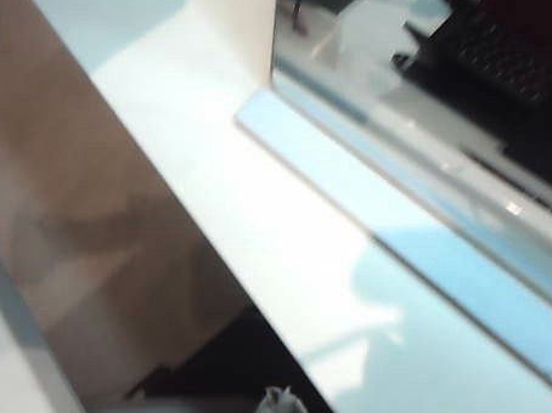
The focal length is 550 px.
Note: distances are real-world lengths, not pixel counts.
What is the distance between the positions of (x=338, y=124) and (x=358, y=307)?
0.074 meters

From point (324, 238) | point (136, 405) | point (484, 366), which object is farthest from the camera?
point (136, 405)

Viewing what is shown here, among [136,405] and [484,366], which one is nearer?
[484,366]

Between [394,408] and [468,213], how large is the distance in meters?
0.074

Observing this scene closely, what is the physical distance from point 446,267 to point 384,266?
0.90 inches

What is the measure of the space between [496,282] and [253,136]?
114mm

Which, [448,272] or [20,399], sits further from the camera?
[20,399]

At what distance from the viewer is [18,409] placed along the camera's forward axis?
0.246 meters

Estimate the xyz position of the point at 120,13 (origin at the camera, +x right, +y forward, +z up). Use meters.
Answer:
(-0.074, 0.275, 0.093)

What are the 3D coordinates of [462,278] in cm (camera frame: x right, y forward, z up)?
(6.6, 19.2, -2.6)

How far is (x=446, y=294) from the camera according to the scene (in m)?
0.194

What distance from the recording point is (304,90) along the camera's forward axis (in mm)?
231

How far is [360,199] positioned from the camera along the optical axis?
212 millimetres

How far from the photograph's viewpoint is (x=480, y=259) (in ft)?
0.628

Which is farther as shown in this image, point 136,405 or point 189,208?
point 136,405

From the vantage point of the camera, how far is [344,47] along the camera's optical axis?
0.231 meters

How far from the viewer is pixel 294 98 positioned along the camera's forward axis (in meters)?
0.232

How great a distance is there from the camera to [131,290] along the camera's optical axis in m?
1.076

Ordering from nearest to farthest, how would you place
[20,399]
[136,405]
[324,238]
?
[324,238] < [20,399] < [136,405]

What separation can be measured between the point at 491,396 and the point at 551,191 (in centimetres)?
7.4

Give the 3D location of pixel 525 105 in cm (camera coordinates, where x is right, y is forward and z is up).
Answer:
(9.3, 19.9, 3.8)

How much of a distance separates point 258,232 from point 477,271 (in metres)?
0.086

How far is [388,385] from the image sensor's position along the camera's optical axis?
194 millimetres
